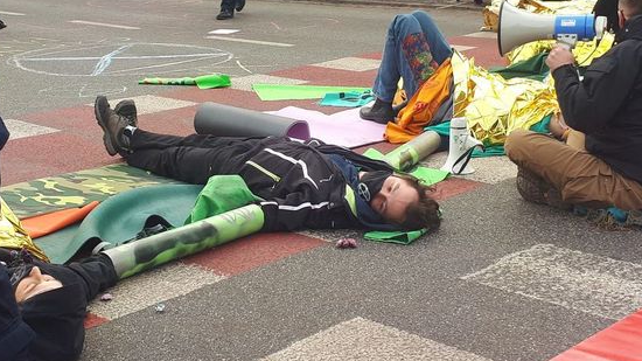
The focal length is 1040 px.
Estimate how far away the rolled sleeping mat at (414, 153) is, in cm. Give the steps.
Edge pixels: (392, 166), (440, 135)
True size ≈ 32.2 cm
Size in pixels = √((440 - 392)² + (166 - 135)²) = 57 px
Depth = focal length × true size / size in pixels = 1040 × 32.2 / 57 = 587.5 cm
